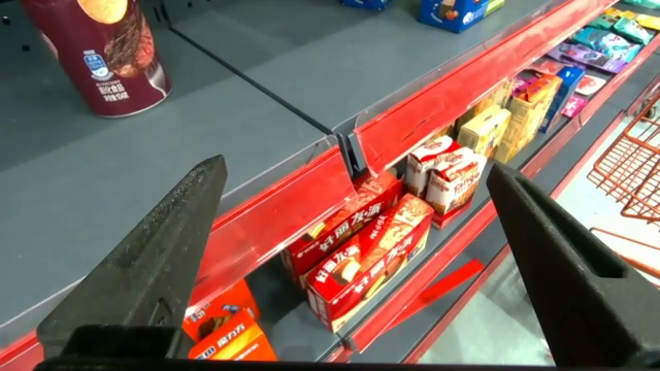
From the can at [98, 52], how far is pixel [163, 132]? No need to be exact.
~6 cm
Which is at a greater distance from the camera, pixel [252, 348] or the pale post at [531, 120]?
No pale post in view, so I can't say.
